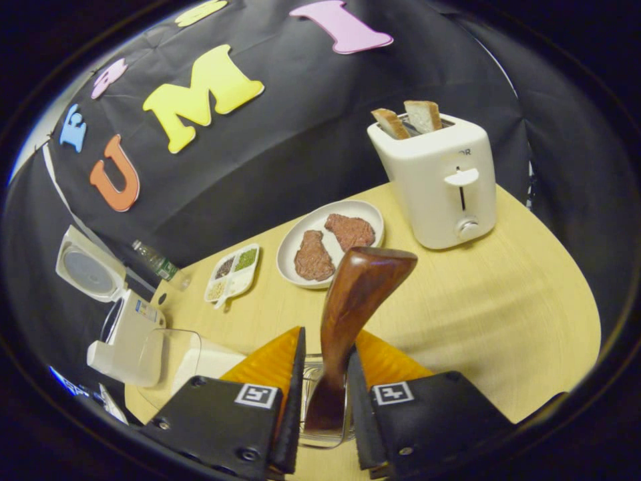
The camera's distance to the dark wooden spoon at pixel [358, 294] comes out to 0.078 m.
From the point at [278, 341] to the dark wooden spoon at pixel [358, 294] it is 0.071 m.
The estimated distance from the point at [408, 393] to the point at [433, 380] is 0.014 m.
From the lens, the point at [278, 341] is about 0.115 m away.
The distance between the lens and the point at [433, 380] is 0.060 m.
